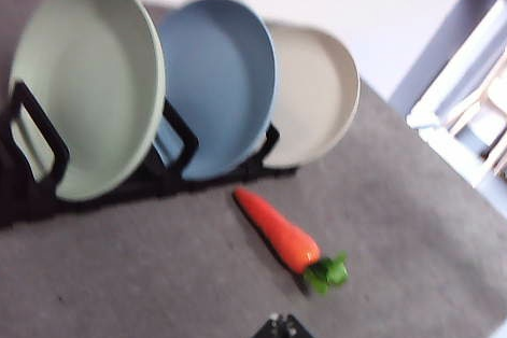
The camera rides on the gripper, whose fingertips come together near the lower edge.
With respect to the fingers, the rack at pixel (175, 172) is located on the left.
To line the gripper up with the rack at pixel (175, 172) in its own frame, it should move 0.118 m to the left and 0.055 m down.
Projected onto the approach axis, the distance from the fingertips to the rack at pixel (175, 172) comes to 0.415 m.
